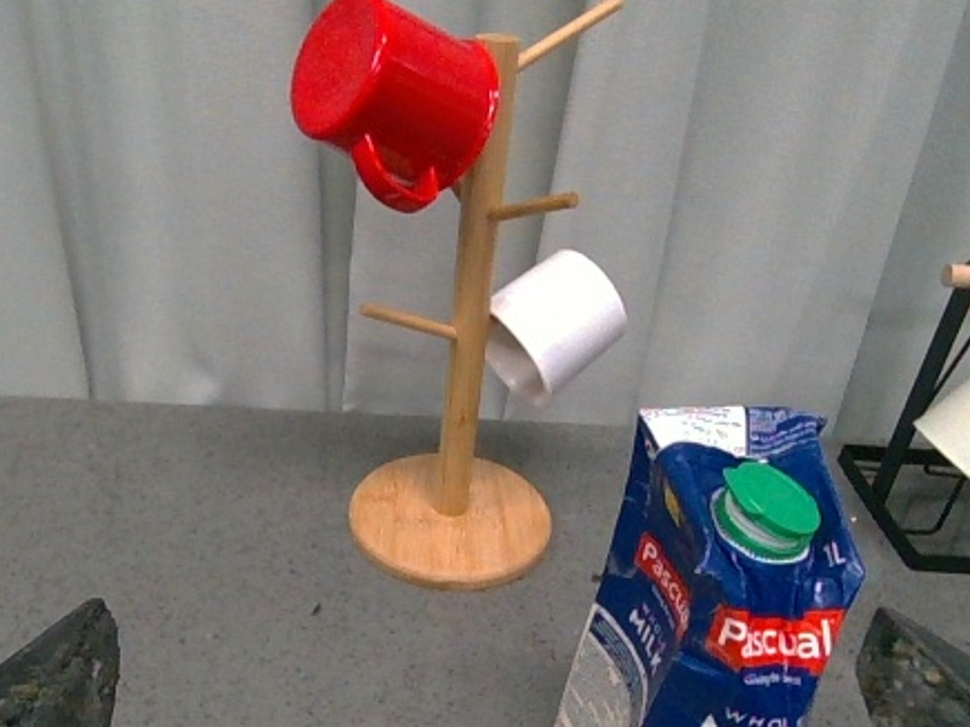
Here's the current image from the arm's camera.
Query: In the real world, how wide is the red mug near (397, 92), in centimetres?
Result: 9.3 cm.
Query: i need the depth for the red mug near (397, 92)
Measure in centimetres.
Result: 37.4 cm.
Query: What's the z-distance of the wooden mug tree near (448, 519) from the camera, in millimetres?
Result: 571 mm.
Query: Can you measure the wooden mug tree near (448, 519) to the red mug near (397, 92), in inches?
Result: 10.9 in.
